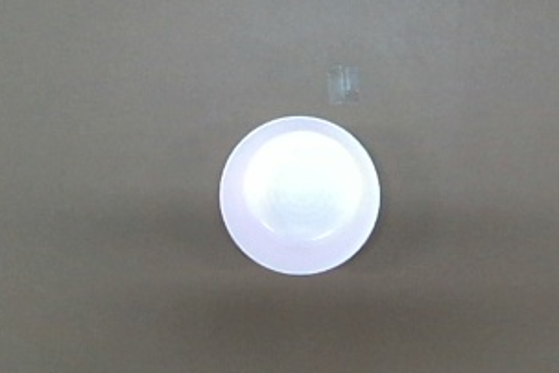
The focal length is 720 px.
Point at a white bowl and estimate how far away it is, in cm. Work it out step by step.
Position in the image: (299, 183)
Edges: (220, 195), (379, 195)
Size in pixels = 379 - 220 = 159 px
Actual size ≈ 12.2 cm
Distance from the camera = focal length × actual size / size in pixels = 720 × 12.2 / 159 = 55.2 cm
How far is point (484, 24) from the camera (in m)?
0.571
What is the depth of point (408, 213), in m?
0.581
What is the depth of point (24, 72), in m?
0.573
